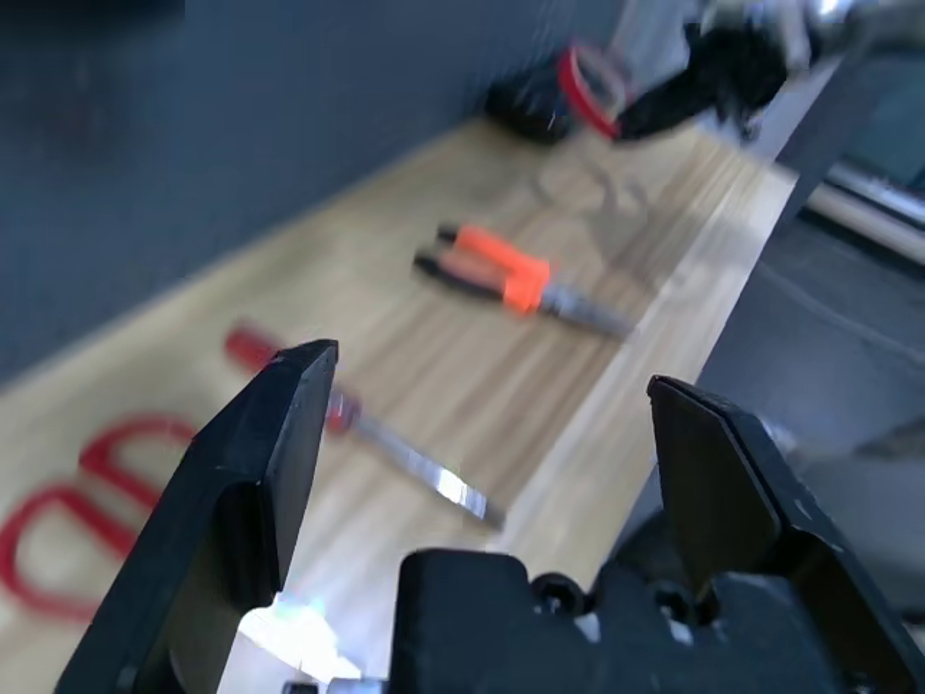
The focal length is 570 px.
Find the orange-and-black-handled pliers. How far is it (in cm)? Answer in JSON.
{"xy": [473, 260], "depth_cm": 41.1}
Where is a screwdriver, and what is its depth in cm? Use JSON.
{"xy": [249, 347], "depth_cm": 32.0}
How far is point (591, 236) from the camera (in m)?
0.445
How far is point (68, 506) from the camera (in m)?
0.264
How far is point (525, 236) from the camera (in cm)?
43.8
